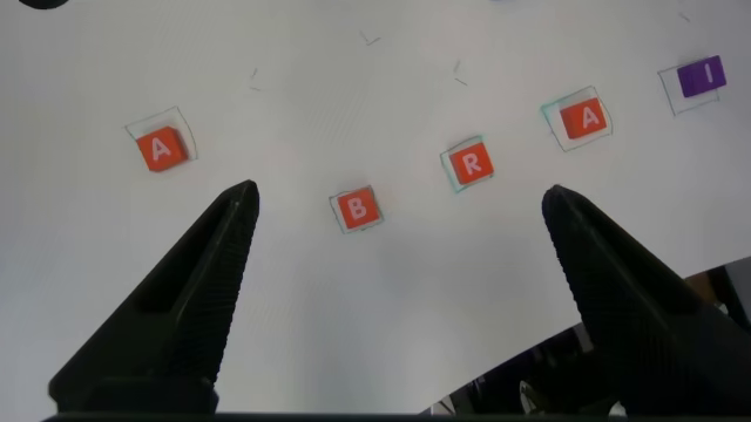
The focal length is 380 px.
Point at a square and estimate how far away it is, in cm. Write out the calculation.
Position in the image: (356, 209)
Edge pixels: (349, 191), (363, 228)
Size in pixels = √((363 − 349)² + (228 − 191)²) = 40 px
Real size ≈ 3.5 cm
Depth = focal length × real size ÷ size in pixels = 380 × 3.5 ÷ 40 = 33.2 cm
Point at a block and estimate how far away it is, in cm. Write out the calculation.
Position in the image: (160, 145)
Edge pixels: (144, 157), (181, 141)
Size in pixels = √((181 − 144)² + (157 − 141)²) = 40 px
Real size ≈ 3.3 cm
Depth = focal length × real size ÷ size in pixels = 380 × 3.3 ÷ 40 = 31.4 cm
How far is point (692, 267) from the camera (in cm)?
37.0
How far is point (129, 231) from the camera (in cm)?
33.4
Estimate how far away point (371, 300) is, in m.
0.350
